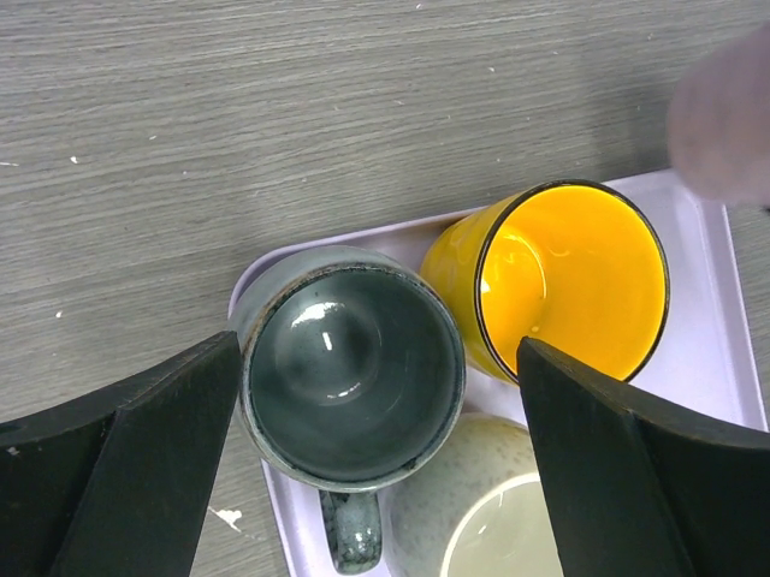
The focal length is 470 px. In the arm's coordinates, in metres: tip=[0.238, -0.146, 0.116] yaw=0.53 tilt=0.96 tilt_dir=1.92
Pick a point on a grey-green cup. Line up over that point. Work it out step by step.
Grey-green cup: pixel (354, 384)
Going straight down, the gripper lands at: (334, 334)
Gap right in the image ≈ 0.010 m
Gap up in the image ≈ -0.026 m
Image right, in the arm's axes = (cos(yaw), sin(yaw)) = (cos(0.53), sin(0.53)) = (0.863, 0.506)
Image up, in the arm's axes = (-sin(yaw), cos(yaw)) = (-0.506, 0.863)
Move = gap right × image right + gap up × image up = 0.010 × (0.863, 0.506) + (-0.026) × (-0.506, 0.863) = (0.022, -0.017) m
Goal = tip + move = (0.238, -0.146) + (0.022, -0.017) = (0.260, -0.163) m
Length of the move = √(0.022² + (-0.017)²) = 0.028 m
Lined up before moving (within 0.02 m)? 0.028 ≥ 0.02, so no
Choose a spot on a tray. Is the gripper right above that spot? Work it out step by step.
Tray: pixel (702, 369)
Going straight down, the gripper lands at: (334, 334)
Gap right in the image ≈ 0.242 m
Gap up in the image ≈ -0.024 m
Image right, in the arm's axes = (cos(yaw), sin(yaw)) = (cos(0.53), sin(0.53)) = (0.863, 0.506)
Image up, in the arm's axes = (-sin(yaw), cos(yaw)) = (-0.506, 0.863)
Move = gap right × image right + gap up × image up = 0.242 × (0.863, 0.506) + (-0.024) × (-0.506, 0.863) = (0.221, 0.102) m
Goal = tip + move = (0.238, -0.146) + (0.221, 0.102) = (0.459, -0.044) m
Length of the move = √(0.221² + 0.102²) = 0.243 m
Lined up (within 0.02 m)? 0.243 ≥ 0.02, so no
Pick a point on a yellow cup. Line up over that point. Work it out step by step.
Yellow cup: pixel (560, 265)
Going straight down, the gripper lands at: (334, 334)
Gap right in the image ≈ 0.115 m
Gap up in the image ≈ 0.037 m
Image right, in the arm's axes = (cos(yaw), sin(yaw)) = (cos(0.53), sin(0.53)) = (0.863, 0.506)
Image up, in the arm's axes = (-sin(yaw), cos(yaw)) = (-0.506, 0.863)
Move = gap right × image right + gap up × image up = 0.115 × (0.863, 0.506) + 0.037 × (-0.506, 0.863) = (0.081, 0.090) m
Goal = tip + move = (0.238, -0.146) + (0.081, 0.090) = (0.319, -0.056) m
Length of the move = √(0.081² + 0.090²) = 0.121 m
Lined up before moving (within 0.02 m)? 0.121 ≥ 0.02, so no
